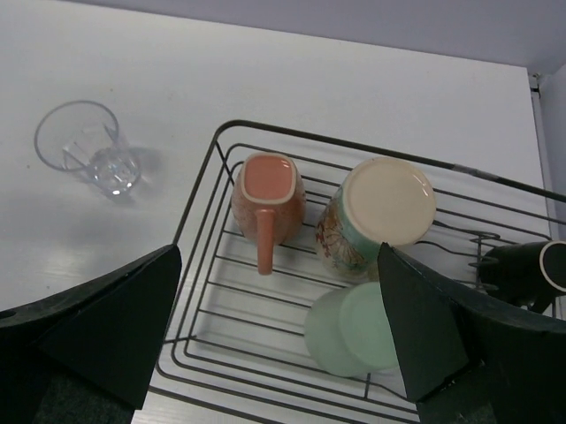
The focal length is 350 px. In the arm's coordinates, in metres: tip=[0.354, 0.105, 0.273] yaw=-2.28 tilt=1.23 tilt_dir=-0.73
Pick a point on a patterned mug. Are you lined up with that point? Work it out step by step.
Patterned mug: pixel (384, 202)
Spot straight below the gripper: (275, 305)
Error right in the picture ≈ 0.082 m
Error up in the picture ≈ 0.065 m
Picture right, in the arm's axes = (cos(yaw), sin(yaw)) = (cos(-2.28), sin(-2.28)) = (-0.651, -0.759)
Picture up, in the arm's axes = (-sin(yaw), cos(yaw)) = (0.759, -0.651)
Move = error right × picture right + error up × picture up = 0.082 × (-0.651, -0.759) + 0.065 × (0.759, -0.651) = (-0.004, -0.105) m
Target = tip + move = (0.354, 0.105) + (-0.004, -0.105) = (0.350, 0.000) m
Length of the move = √((-0.004)² + (-0.105)²) = 0.105 m
Lined up (within 0.02 m)? 0.105 ≥ 0.02, so no
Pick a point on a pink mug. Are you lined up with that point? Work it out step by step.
Pink mug: pixel (268, 196)
Spot straight below the gripper: (275, 305)
Error right in the picture ≈ -0.009 m
Error up in the picture ≈ 0.082 m
Picture right, in the arm's axes = (cos(yaw), sin(yaw)) = (cos(-2.28), sin(-2.28)) = (-0.651, -0.759)
Picture up, in the arm's axes = (-sin(yaw), cos(yaw)) = (0.759, -0.651)
Move = error right × picture right + error up × picture up = -0.009 × (-0.651, -0.759) + 0.082 × (0.759, -0.651) = (0.068, -0.047) m
Target = tip + move = (0.354, 0.105) + (0.068, -0.047) = (0.422, 0.058) m
Length of the move = √(0.068² + (-0.047)²) = 0.083 m
Lined up (within 0.02 m)? 0.083 ≥ 0.02, so no
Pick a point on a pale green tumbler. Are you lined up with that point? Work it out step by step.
Pale green tumbler: pixel (348, 339)
Spot straight below the gripper: (275, 305)
Error right in the picture ≈ 0.051 m
Error up in the picture ≈ -0.035 m
Picture right, in the arm's axes = (cos(yaw), sin(yaw)) = (cos(-2.28), sin(-2.28)) = (-0.651, -0.759)
Picture up, in the arm's axes = (-sin(yaw), cos(yaw)) = (0.759, -0.651)
Move = error right × picture right + error up × picture up = 0.051 × (-0.651, -0.759) + (-0.035) × (0.759, -0.651) = (-0.060, -0.016) m
Target = tip + move = (0.354, 0.105) + (-0.060, -0.016) = (0.294, 0.089) m
Length of the move = √((-0.060)² + (-0.016)²) = 0.062 m
Lined up (within 0.02 m)? 0.062 ≥ 0.02, so no
